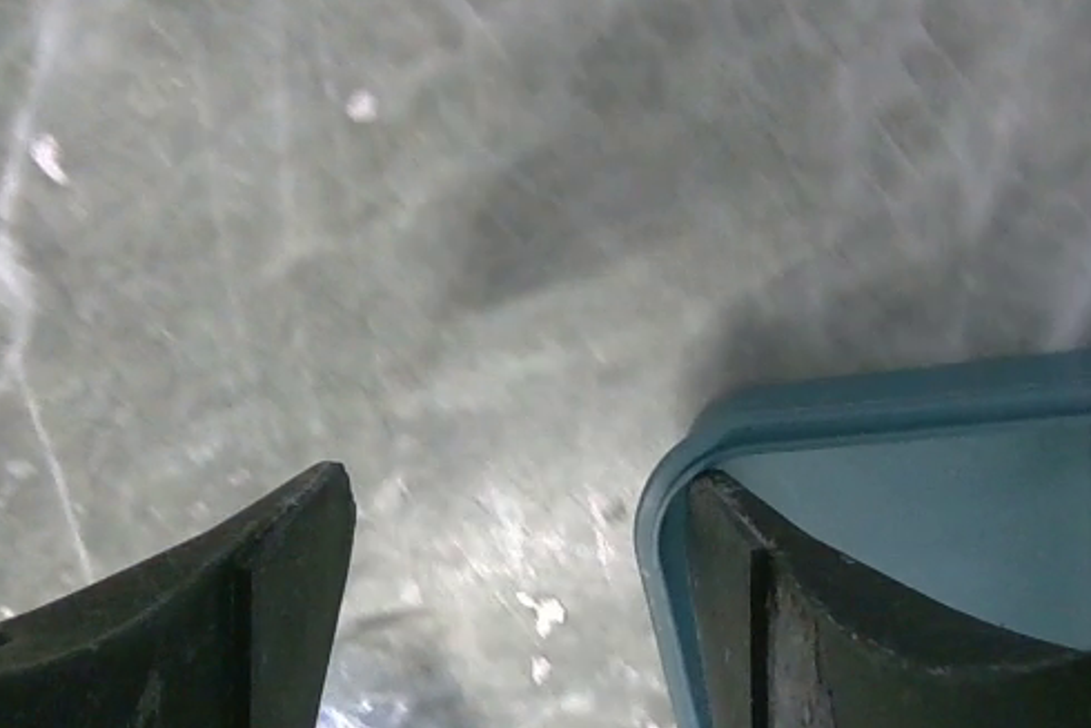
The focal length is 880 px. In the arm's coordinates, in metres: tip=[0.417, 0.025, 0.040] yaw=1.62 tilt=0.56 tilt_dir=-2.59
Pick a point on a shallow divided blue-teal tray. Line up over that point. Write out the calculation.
Shallow divided blue-teal tray: pixel (1052, 493)
Going straight down, the gripper lands at: (578, 403)
Error right in the image: about 0.088 m
Error up in the image: about -0.006 m
Image right, in the arm's axes = (cos(yaw), sin(yaw)) = (cos(1.62), sin(1.62)) = (-0.049, 0.999)
Image up, in the arm's axes = (-sin(yaw), cos(yaw)) = (-0.999, -0.049)
Move = error right * image right + error up * image up = 0.088 * (-0.049, 0.999) + (-0.006) * (-0.999, -0.049) = (0.002, 0.088) m
New position = tip + move = (0.417, 0.025) + (0.002, 0.088) = (0.419, 0.113) m
Distance to move = sqrt(0.002^2 + 0.088^2) = 0.088 m
Lined up before the move (within 0.02 m)? 0.088 >= 0.02, so no
